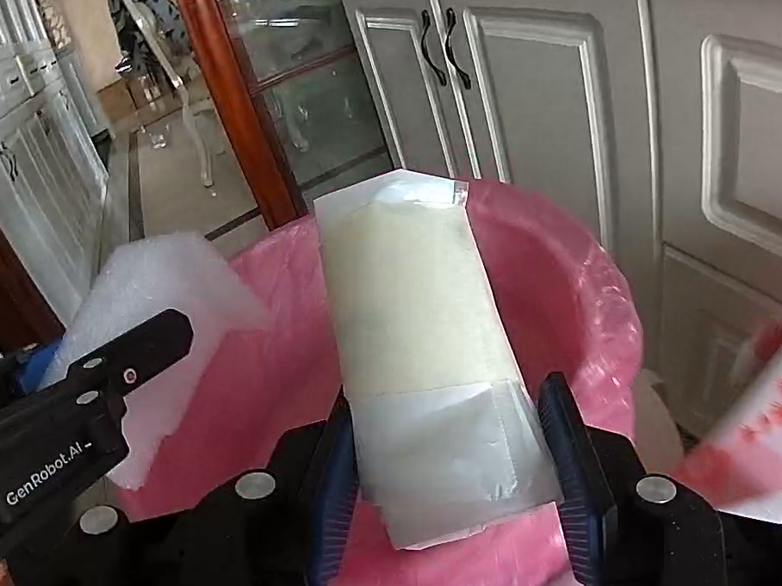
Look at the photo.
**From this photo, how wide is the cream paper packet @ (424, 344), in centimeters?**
3.7 centimeters, roughly.

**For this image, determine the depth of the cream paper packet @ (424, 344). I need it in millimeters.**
That's 111 millimeters.

